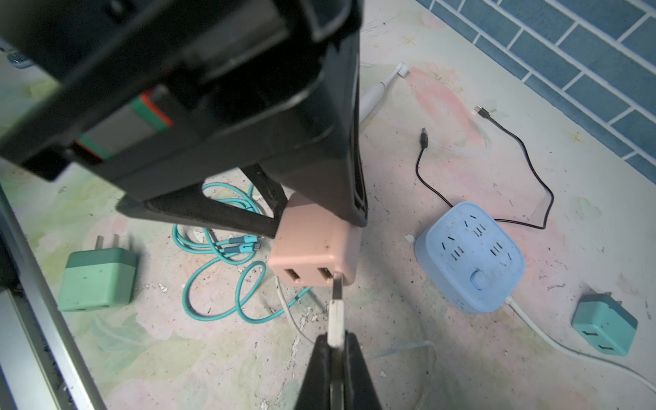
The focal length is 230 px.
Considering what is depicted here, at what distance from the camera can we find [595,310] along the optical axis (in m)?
0.25

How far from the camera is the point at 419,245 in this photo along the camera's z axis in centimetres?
26.1

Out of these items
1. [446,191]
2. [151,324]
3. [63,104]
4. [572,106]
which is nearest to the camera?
[63,104]

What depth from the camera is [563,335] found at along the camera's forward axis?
0.850 ft

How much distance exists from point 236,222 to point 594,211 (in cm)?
49.2

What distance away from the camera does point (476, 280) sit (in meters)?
0.23

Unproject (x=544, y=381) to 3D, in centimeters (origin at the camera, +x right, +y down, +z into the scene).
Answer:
(22.0, 16.3, 23.7)

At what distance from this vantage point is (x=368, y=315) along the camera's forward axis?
0.24 m

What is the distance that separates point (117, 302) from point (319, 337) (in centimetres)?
21.2

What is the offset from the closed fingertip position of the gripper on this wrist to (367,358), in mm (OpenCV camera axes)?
(34, 81, 127)

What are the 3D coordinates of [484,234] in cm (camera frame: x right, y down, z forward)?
(17.3, 2.3, 26.1)

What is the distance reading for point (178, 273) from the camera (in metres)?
0.23

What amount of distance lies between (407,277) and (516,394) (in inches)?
5.66

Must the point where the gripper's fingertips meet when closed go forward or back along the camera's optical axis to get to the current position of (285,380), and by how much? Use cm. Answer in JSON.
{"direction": "forward", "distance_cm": 11.2}

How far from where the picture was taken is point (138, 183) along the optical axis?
0.06 metres

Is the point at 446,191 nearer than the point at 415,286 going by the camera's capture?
No

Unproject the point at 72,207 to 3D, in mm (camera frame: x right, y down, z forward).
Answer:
(-270, -5, 239)

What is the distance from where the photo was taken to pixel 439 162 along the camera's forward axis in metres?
0.33

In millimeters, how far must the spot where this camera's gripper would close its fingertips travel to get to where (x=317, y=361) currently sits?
19

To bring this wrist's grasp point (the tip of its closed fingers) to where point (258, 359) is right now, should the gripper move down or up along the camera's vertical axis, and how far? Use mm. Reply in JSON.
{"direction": "down", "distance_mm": 75}

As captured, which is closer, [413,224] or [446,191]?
[413,224]

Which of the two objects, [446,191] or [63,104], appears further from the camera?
[446,191]

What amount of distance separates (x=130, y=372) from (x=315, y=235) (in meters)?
0.22

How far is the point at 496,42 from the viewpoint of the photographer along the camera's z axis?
1.476 feet

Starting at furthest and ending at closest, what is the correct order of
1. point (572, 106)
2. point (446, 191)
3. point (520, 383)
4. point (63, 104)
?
point (572, 106), point (446, 191), point (520, 383), point (63, 104)

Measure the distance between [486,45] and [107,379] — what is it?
0.72 m

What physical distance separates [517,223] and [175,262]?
1.314ft
